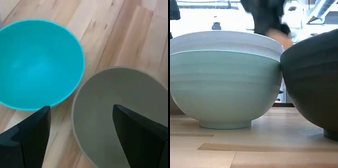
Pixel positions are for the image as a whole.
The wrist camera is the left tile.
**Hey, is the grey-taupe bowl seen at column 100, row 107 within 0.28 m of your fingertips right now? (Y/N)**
Y

